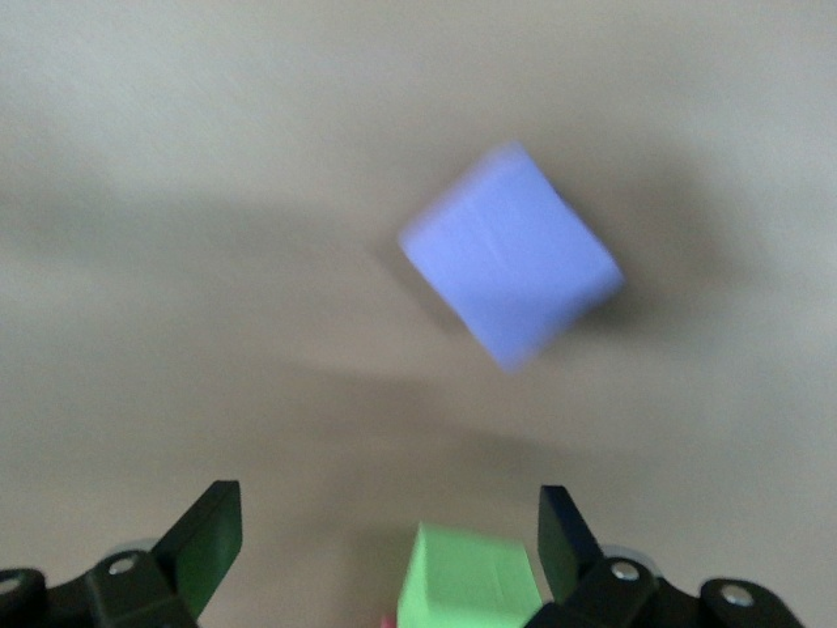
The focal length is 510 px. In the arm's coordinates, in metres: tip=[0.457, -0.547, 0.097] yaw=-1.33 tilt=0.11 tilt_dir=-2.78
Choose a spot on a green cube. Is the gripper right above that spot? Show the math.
Green cube: at (464, 576)
Going straight down, the gripper lands at: (400, 399)
Error right in the picture ≈ 0.031 m
Error up in the picture ≈ -0.077 m
Picture right, in the arm's axes = (cos(yaw), sin(yaw)) = (cos(-1.33), sin(-1.33)) = (0.238, -0.971)
Picture up, in the arm's axes = (-sin(yaw), cos(yaw)) = (0.971, 0.238)
Move = error right · picture right + error up · picture up = 0.031 · (0.238, -0.971) + (-0.077) · (0.971, 0.238) = (-0.067, -0.048) m
Goal = tip + move = (0.457, -0.547) + (-0.067, -0.048) = (0.390, -0.595) m
Length of the move = √((-0.067)² + (-0.048)²) = 0.082 m
Lined up (within 0.02 m)? 0.082 ≥ 0.02, so no
